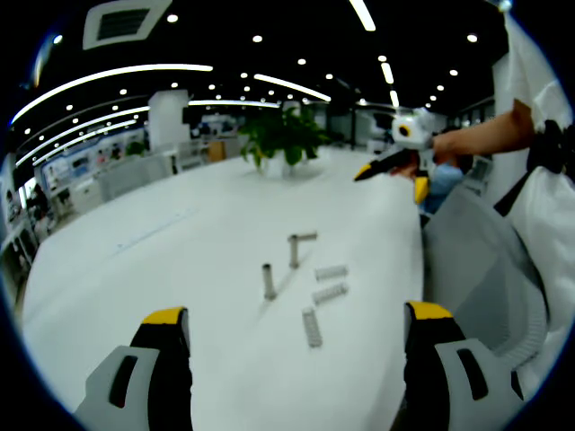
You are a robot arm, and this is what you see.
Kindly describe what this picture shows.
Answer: The picture shows a wide-angle view of an office-like room with a dark ceiling, in which gripper jaws extend over a white work surface bearing several small metal parts, while a person is partly visible at the right.
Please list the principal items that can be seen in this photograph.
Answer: The view includes springs, small metal cylindrical parts, a white table, a green plant, a chair, gripper jaws and ceiling lights.
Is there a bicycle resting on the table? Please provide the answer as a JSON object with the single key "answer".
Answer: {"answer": "no"}
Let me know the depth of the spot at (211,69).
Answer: 304.5 centimeters
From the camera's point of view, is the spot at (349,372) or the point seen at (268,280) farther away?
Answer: The point seen at (268,280)
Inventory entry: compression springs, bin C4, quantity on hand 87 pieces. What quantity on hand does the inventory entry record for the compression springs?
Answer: The inventory entry records a quantity on hand of 87 pieces.
